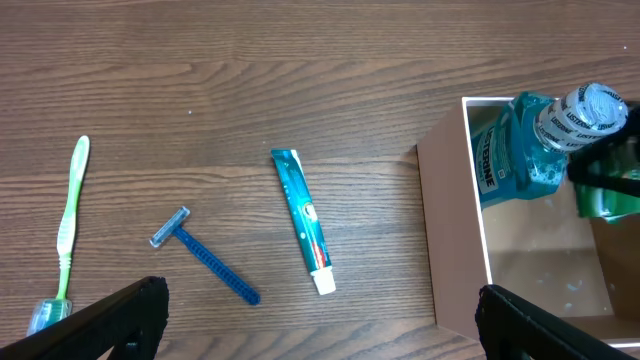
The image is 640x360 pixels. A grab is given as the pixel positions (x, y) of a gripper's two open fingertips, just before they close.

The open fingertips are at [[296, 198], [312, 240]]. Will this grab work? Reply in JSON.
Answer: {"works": false, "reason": "too_narrow"}

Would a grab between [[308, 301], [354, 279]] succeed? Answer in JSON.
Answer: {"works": false, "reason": "off_balance"}

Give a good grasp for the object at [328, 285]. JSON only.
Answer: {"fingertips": [[282, 225], [325, 212]]}

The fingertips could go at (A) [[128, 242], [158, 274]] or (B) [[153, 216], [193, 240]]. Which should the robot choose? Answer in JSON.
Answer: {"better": "B", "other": "misses"}

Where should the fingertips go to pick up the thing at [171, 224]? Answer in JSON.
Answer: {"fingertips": [[162, 216], [186, 238]]}

